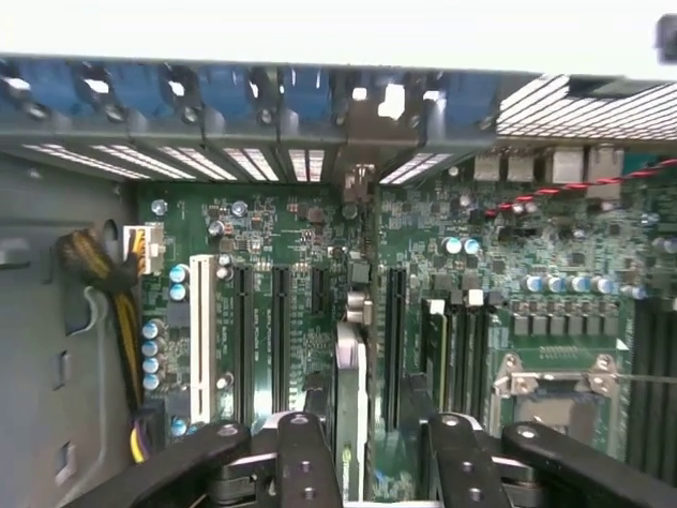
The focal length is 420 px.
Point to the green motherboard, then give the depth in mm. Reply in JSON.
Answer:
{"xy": [319, 287], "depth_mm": 220}

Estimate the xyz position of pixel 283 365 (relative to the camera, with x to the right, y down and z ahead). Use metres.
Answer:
(-0.030, 0.061, 0.227)

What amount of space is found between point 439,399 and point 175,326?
0.147m

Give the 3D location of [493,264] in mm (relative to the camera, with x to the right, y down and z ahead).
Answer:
(85, 6, 232)

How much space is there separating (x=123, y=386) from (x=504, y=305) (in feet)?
0.683

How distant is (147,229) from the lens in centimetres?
20.0

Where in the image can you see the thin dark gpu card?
(349, 408)

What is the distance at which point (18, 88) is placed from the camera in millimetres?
107

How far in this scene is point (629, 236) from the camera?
0.236 metres

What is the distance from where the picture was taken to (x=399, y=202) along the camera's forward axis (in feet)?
0.748

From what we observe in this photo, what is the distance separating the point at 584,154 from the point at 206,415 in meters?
0.230

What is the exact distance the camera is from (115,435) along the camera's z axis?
20.8 cm

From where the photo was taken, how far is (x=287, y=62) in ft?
0.247

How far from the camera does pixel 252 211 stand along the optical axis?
22.3 centimetres

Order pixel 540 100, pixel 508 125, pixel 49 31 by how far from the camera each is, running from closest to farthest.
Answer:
pixel 49 31, pixel 540 100, pixel 508 125

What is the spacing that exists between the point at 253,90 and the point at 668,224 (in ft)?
0.813

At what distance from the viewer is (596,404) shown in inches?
9.40

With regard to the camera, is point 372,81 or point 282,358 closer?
point 372,81

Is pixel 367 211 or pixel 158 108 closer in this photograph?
pixel 158 108
